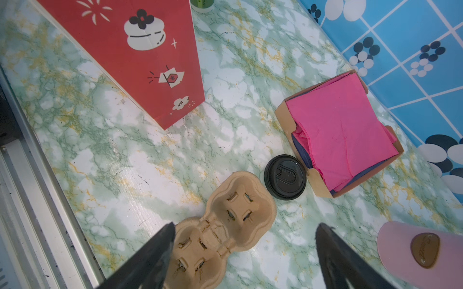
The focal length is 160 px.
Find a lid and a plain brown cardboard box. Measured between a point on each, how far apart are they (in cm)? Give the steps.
Lid: pixel (285, 178), depth ≈ 33.8 cm
Plain brown cardboard box: pixel (282, 112), depth ≈ 36.3 cm
Offset across the image ≈ 13.2 cm
Depth offset = 36.3 - 33.8 = 2.5 cm
Distance = √(offset across the image² + depth offset²) = √(13.2² + 2.5²) = 13.4 cm
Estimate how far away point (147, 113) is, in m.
0.266
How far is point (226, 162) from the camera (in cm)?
34.7
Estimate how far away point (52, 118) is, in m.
0.308
